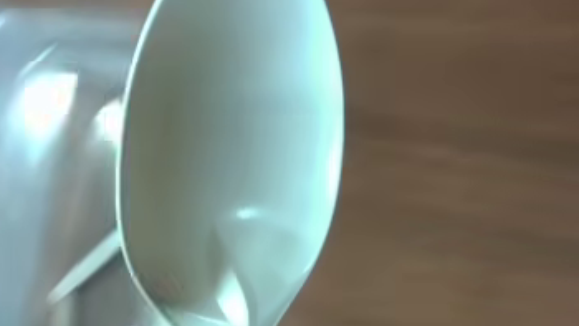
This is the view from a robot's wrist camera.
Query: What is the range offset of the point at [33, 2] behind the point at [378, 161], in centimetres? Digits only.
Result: 8
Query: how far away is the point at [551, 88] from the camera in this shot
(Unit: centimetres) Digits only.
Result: 27
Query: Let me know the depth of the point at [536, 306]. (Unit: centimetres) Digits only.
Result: 26
